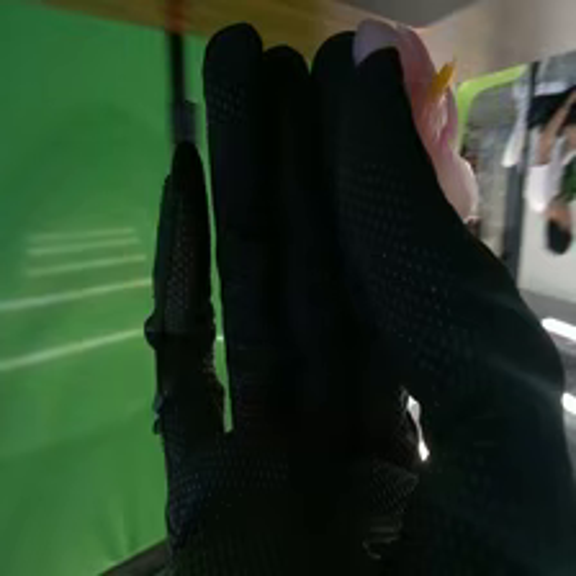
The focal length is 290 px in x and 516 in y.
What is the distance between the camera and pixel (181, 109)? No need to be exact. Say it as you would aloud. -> thirty-five centimetres
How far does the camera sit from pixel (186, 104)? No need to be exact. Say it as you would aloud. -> thirty-five centimetres
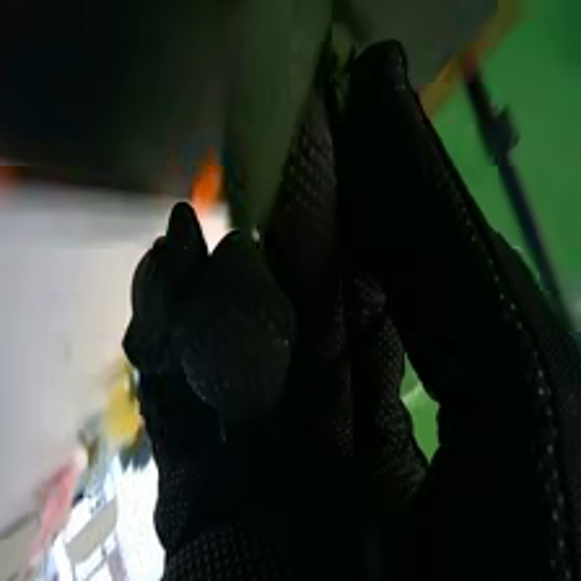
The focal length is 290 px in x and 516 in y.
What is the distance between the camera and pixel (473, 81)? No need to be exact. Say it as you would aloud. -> thirty-eight centimetres
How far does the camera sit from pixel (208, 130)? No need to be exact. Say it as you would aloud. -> eleven centimetres
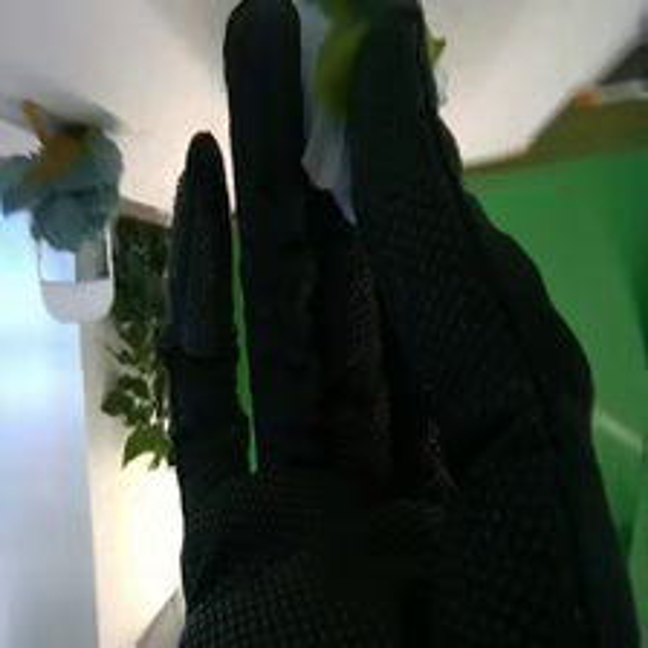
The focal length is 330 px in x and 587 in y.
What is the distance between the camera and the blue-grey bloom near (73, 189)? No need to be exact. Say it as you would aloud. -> thirteen centimetres
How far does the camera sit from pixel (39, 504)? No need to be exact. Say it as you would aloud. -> two hundred twenty-nine centimetres
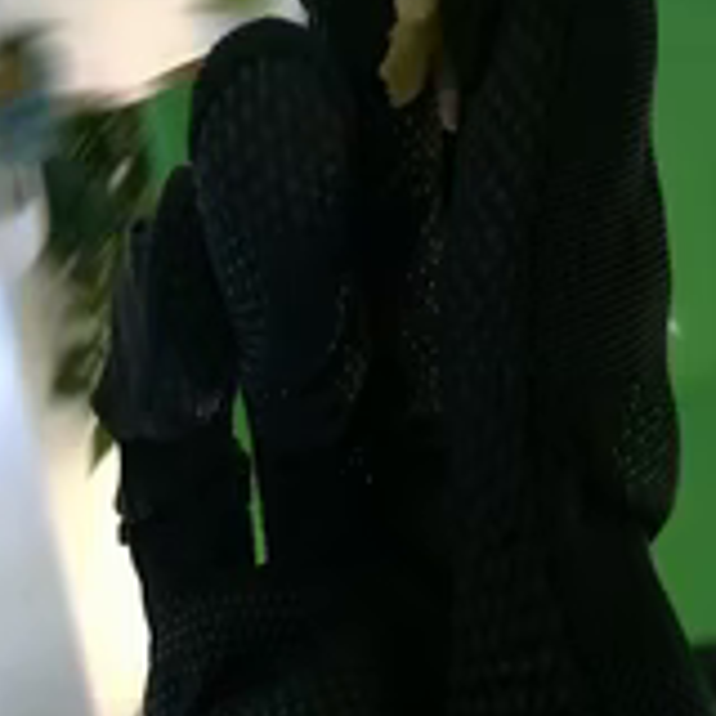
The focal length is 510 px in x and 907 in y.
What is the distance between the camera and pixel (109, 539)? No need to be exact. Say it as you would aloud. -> two hundred eighty-three centimetres
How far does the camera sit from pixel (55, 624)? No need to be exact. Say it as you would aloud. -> two hundred sixty-five centimetres
